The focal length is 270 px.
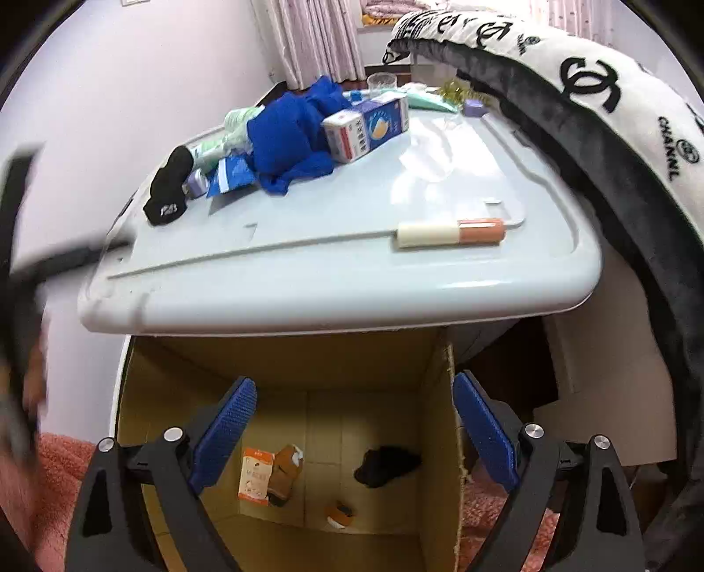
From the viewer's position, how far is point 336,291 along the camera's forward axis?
18.1cm

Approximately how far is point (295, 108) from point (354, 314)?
22.7 centimetres

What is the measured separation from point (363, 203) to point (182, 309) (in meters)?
0.182

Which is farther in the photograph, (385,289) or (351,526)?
(351,526)

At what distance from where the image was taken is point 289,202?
243 mm

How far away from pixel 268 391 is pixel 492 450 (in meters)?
0.496

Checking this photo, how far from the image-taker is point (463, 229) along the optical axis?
0.181 metres

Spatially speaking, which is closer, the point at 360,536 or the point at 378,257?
the point at 378,257

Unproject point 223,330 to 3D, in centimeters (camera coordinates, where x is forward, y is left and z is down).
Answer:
(19.1, 10.2, 2.0)

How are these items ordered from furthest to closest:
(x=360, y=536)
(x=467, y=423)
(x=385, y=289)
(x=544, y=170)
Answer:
1. (x=360, y=536)
2. (x=544, y=170)
3. (x=385, y=289)
4. (x=467, y=423)

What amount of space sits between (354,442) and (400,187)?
0.410 m

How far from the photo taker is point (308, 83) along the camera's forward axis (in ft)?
4.877

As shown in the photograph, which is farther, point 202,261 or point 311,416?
point 311,416

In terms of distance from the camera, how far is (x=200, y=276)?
8.36 inches

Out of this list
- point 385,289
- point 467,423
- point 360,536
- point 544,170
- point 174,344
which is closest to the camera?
point 467,423

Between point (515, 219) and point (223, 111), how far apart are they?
1370 millimetres

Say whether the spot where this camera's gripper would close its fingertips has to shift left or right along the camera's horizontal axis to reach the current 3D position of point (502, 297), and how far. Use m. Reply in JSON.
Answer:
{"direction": "right", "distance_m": 0.098}

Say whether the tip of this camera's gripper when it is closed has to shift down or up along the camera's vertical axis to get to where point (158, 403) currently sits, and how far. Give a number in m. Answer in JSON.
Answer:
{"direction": "down", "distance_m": 0.096}

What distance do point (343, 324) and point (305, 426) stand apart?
36.2cm

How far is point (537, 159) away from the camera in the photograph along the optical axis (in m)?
0.228

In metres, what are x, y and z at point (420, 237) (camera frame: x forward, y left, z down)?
(0.189, -0.048, -0.049)

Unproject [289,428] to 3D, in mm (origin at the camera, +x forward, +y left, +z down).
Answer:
(461, 123, 233)

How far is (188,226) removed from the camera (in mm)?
259

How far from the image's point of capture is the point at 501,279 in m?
0.167

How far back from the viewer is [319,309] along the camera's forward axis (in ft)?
0.585

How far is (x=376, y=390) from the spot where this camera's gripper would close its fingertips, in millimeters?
360

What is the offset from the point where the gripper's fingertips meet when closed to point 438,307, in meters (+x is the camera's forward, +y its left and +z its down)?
(0.039, -0.053, -0.035)
